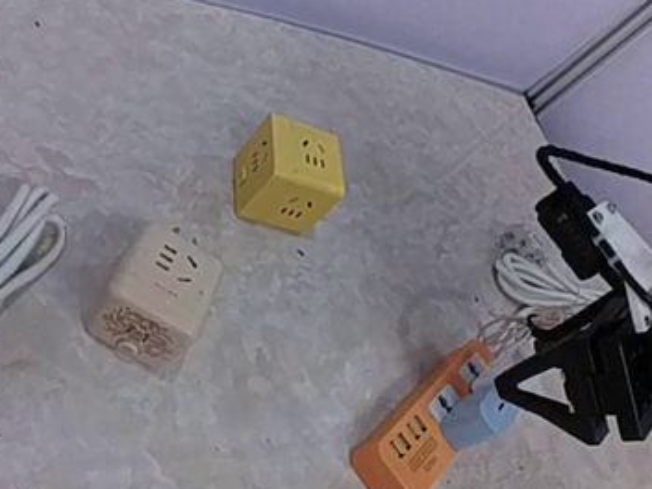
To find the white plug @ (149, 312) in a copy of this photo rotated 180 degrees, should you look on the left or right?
right

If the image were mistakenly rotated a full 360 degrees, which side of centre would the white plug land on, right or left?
left

